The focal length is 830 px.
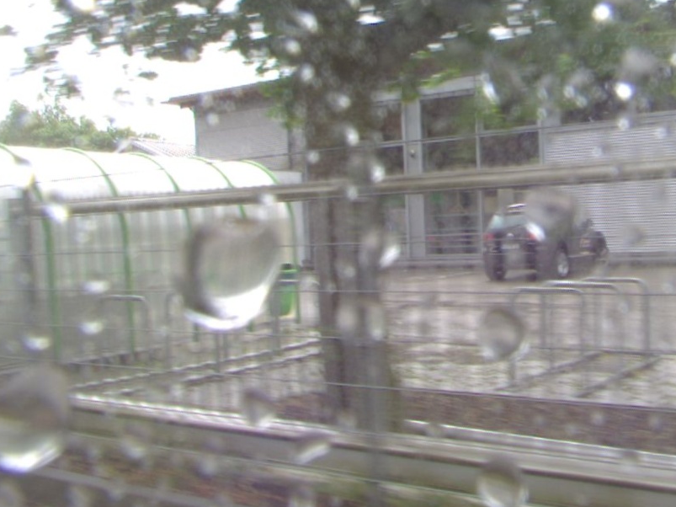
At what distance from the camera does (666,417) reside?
5.29 metres

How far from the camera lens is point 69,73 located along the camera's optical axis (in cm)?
496

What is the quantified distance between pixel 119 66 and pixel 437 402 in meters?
3.13

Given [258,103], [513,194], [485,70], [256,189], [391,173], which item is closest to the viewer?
[513,194]

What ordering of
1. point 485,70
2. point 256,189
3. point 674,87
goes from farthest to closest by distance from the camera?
1. point 674,87
2. point 256,189
3. point 485,70

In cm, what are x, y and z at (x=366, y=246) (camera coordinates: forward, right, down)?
(359, 13, -3)

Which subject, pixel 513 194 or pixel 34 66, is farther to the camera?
pixel 34 66

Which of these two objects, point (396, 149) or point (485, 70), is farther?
point (485, 70)

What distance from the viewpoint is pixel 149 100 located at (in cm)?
567

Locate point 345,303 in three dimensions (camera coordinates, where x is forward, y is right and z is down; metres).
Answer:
(4.25, 0.05, 0.25)

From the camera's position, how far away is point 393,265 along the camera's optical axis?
11.8 feet

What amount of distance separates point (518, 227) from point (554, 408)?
3039mm

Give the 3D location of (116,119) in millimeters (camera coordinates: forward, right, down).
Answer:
(5764, -1449, -860)

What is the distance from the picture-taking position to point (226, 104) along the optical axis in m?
33.5

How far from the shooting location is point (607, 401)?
6541 millimetres

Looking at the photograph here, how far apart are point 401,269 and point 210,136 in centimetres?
3136

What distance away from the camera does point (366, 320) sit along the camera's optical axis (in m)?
3.57

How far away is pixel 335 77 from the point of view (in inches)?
172

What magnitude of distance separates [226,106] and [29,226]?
28774 mm

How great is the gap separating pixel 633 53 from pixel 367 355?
5.47ft

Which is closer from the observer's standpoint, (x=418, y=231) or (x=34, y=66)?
(x=418, y=231)

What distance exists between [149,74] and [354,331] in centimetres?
241

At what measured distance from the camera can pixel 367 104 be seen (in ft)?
14.4
